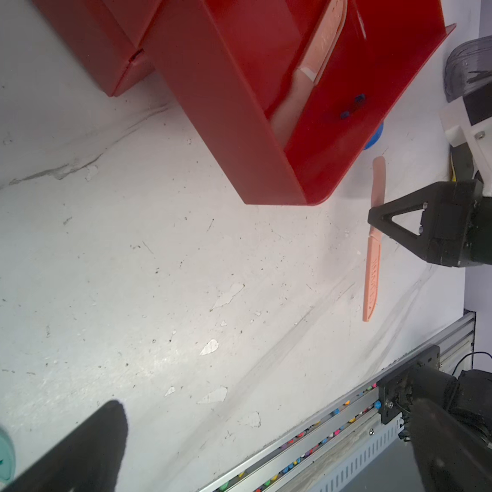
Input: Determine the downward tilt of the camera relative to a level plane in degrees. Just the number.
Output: 57
